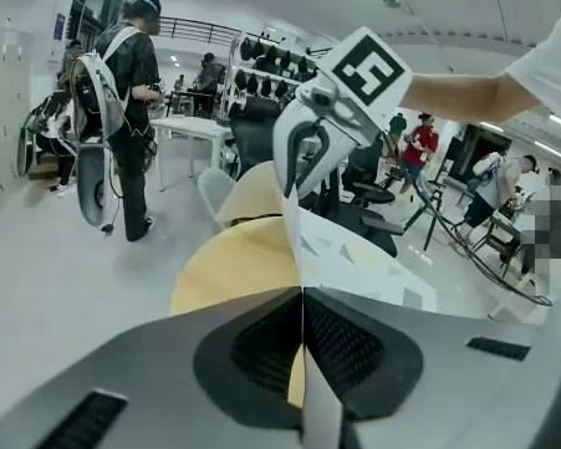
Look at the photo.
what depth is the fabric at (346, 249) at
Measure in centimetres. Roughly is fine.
54 cm

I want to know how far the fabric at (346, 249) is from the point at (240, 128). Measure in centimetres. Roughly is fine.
124 cm

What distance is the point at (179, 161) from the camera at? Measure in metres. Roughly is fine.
2.62 m

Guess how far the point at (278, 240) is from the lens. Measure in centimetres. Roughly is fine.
52 cm

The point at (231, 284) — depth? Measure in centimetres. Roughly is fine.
40 cm

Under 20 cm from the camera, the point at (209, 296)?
no

